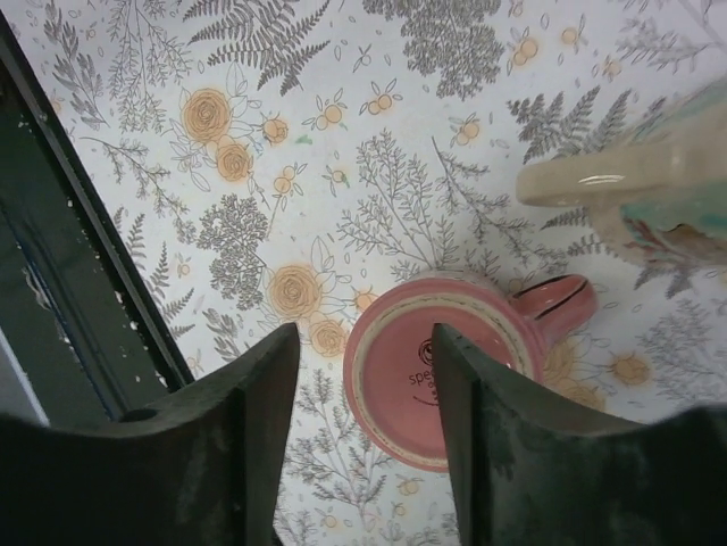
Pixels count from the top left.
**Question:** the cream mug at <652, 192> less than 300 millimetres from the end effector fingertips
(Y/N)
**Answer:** Y

